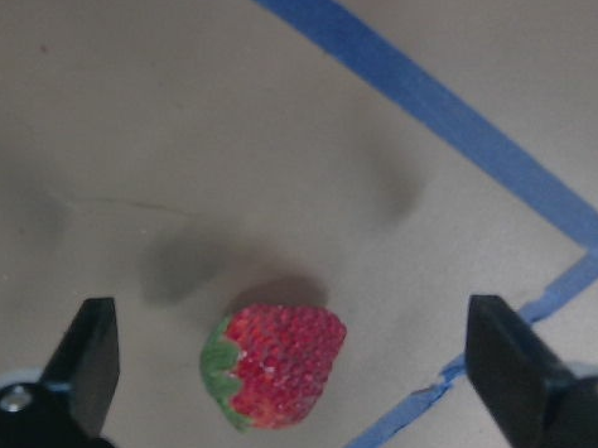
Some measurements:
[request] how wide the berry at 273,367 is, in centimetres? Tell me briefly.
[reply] The berry at 273,367: about 3.4 cm.
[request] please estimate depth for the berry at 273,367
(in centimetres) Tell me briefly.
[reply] Estimated at 14.3 cm.
